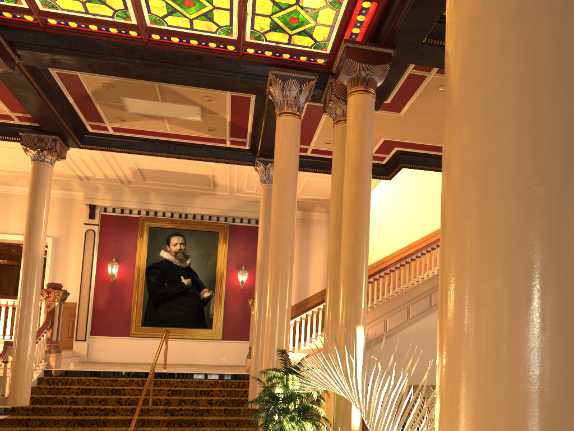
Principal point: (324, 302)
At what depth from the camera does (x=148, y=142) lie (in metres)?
9.79

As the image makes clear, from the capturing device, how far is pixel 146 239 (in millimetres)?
13983

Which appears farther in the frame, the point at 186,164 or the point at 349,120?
the point at 186,164

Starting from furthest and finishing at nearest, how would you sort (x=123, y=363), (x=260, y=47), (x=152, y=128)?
(x=123, y=363) > (x=152, y=128) > (x=260, y=47)

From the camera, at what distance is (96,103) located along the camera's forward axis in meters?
8.35

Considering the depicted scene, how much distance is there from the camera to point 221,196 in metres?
13.9

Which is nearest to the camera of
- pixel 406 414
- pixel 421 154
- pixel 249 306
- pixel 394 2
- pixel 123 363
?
pixel 406 414

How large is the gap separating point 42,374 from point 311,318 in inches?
295

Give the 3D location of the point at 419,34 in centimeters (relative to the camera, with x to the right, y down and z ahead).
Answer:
(106, -317, 577)

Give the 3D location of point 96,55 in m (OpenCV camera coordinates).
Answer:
(-3.11, -3.30, 6.52)

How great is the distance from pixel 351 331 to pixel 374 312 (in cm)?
570

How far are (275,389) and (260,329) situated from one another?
330cm

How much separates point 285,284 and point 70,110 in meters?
5.46

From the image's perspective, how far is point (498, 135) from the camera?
1.02 metres

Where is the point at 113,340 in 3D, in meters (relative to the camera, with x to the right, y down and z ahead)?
(-5.92, 1.06, 13.64)

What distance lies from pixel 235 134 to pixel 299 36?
11.3 ft

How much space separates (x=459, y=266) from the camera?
1056 millimetres

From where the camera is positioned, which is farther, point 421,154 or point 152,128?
point 421,154

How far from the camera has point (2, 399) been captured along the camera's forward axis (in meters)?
8.65

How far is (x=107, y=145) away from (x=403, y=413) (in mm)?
8655

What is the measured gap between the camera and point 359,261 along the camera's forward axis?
588cm

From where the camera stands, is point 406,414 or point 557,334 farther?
point 406,414

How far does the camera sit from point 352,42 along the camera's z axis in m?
5.91
